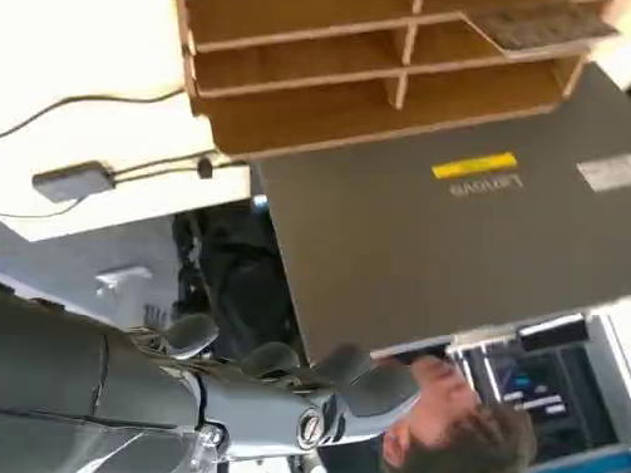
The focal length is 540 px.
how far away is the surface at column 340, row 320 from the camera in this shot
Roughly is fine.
Its depth is about 15 in.
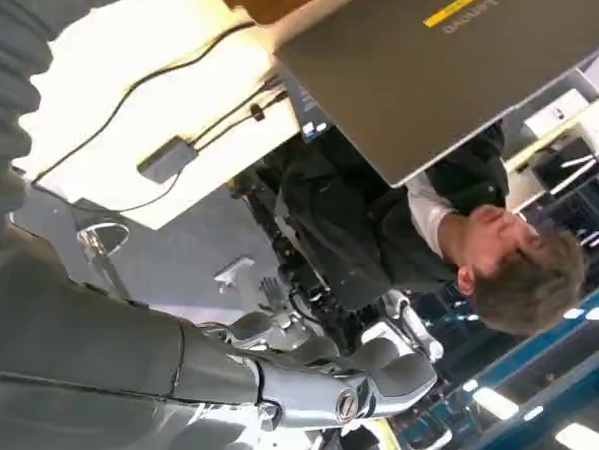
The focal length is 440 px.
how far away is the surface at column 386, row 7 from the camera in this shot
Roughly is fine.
Its depth is about 19 in.
